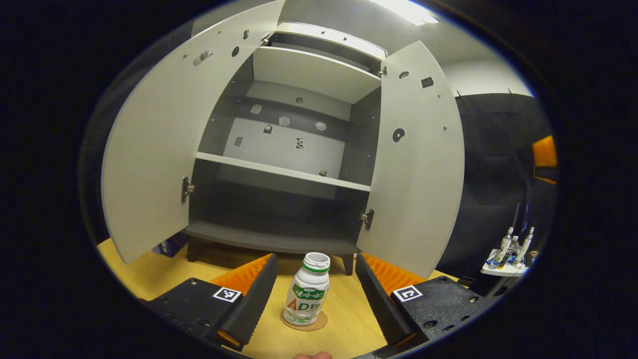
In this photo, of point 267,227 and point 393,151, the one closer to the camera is point 393,151.
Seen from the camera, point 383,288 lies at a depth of 77 mm.
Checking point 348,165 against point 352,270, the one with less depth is point 352,270.
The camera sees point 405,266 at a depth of 252 mm.
